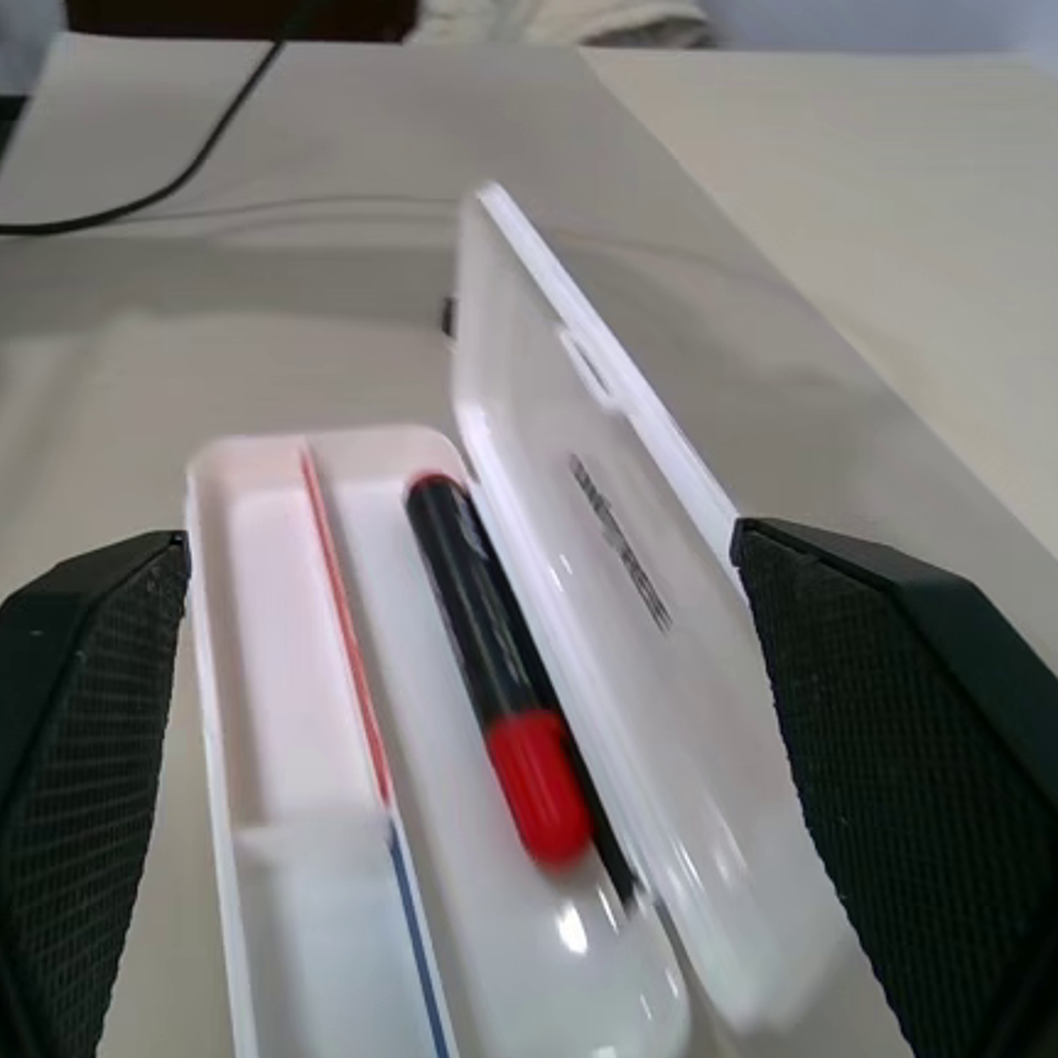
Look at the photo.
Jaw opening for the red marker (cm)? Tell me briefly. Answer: The true width of the red marker is 1.9 centimeters.
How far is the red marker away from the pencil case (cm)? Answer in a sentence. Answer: The vector from the red marker to the pencil case has a length of 4.0 centimeters.
